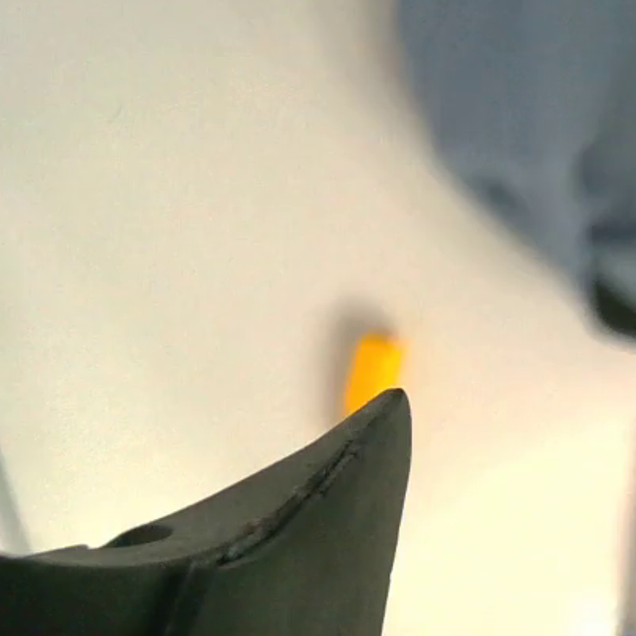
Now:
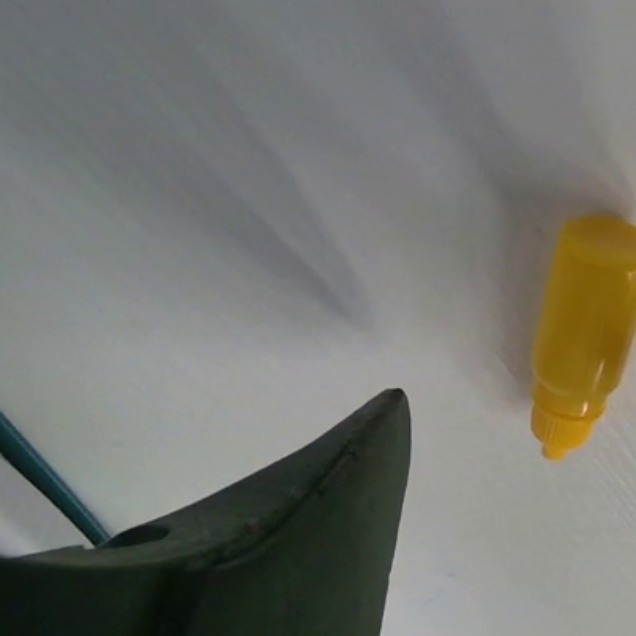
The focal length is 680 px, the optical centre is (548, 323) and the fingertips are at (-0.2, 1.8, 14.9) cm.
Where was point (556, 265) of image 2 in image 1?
[355, 364]
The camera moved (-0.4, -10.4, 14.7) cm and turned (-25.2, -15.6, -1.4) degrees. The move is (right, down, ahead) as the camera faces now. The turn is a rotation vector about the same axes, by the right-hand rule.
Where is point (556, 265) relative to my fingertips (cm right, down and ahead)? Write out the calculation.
Same point in image 1: (355, 364)
Lens distortion: small
With the camera's turn undone = (355, 364) rotated by (25.2, 15.6, 1.4) degrees = (544, 52)
Disparity in y = 52 - 265 = -213 px
Pixels from centre = 52 - 323 = -271 px
Depth = (focal length · move down - pixels from centre · move ahead) / disparity = (680 · (-10.4) - (-271) · 14.7) / (-213) = (-7072 - (-3983.7)) / (-213) = -3088.3 / (-213) = 14.5 cm
Right of the camera = (x - centre x) · depth / focal length = (556 - 548) · 14.5 / 680 = 0.2 cm
Down from the camera = (y - centre y) · depth / focal length = (265 - 323) · 14.5 / 680 = -1.2 cm
Offset = (right, down, depth) - fingertips = (0.2, -1.2, 14.5) - (-0.2, 1.8, 14.9) = (0.4, -3.0, -0.4) cm
Between the fingers? no
